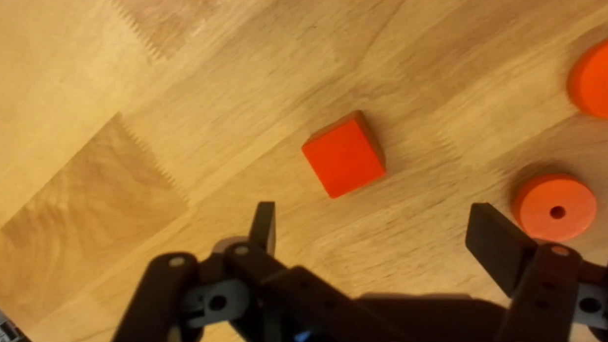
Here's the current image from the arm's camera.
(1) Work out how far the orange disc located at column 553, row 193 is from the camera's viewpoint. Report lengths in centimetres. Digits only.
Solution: 18.4
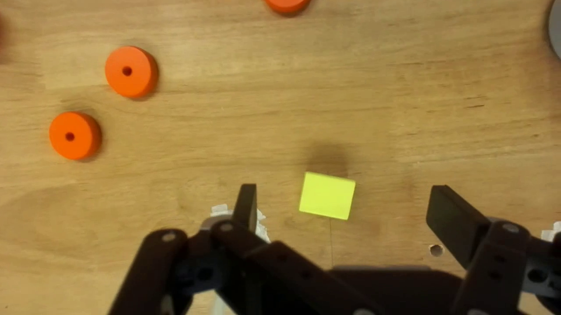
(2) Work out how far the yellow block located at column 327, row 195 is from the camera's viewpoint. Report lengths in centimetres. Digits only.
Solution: 21.8
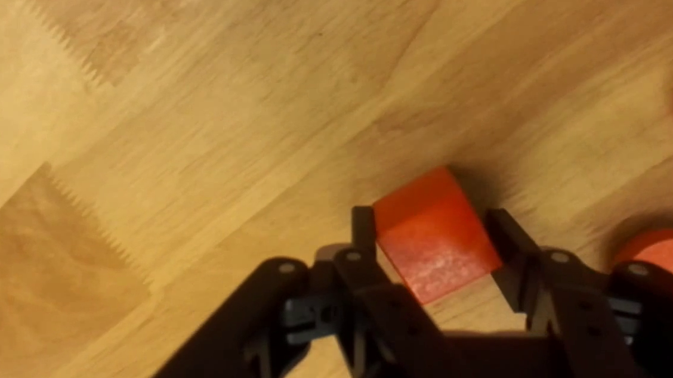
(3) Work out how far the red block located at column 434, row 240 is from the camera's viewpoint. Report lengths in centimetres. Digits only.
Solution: 14.7
